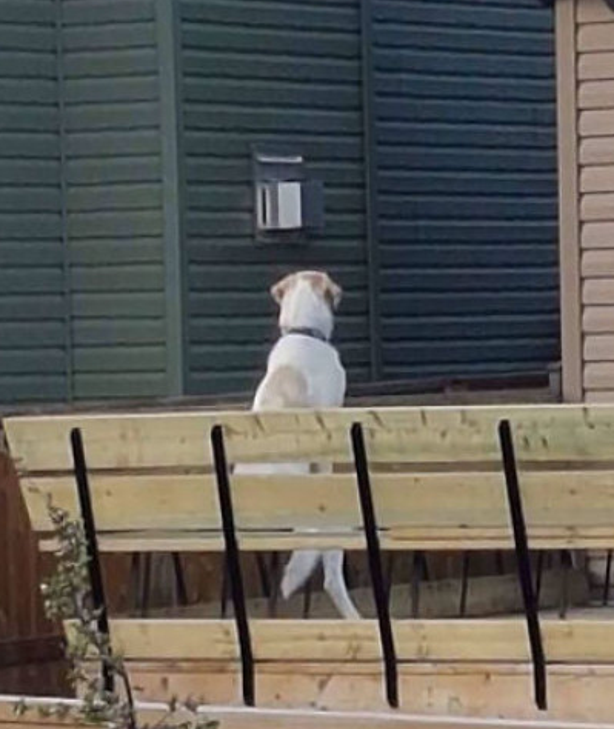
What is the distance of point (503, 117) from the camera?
1831 cm

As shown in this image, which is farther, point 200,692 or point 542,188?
point 542,188

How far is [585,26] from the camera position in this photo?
13179 millimetres

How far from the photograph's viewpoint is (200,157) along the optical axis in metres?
16.0

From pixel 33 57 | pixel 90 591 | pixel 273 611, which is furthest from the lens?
pixel 33 57

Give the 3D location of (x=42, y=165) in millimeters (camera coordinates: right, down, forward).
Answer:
(-1347, -1014, 16134)

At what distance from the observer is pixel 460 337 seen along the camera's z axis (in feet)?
58.7

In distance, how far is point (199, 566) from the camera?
1259cm

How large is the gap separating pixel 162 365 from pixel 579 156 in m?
3.38

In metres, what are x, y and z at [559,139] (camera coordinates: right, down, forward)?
(1.06, -0.95, 13.23)

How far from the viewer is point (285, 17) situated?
16633mm

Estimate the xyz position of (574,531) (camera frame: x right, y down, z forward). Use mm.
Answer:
(782, 488, 9192)

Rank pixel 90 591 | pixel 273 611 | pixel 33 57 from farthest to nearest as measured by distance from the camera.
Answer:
pixel 33 57 > pixel 273 611 > pixel 90 591

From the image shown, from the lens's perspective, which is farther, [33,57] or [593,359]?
[33,57]

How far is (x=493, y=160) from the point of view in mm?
18164

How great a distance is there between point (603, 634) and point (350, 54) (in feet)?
27.6

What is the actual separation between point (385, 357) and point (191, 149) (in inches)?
77.7

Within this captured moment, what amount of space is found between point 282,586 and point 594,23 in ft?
9.55

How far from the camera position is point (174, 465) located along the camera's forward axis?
9.67 meters

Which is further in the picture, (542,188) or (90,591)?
(542,188)

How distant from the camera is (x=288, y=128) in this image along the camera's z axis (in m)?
16.6

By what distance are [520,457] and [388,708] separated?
0.87 meters

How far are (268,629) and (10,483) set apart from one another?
2692 mm
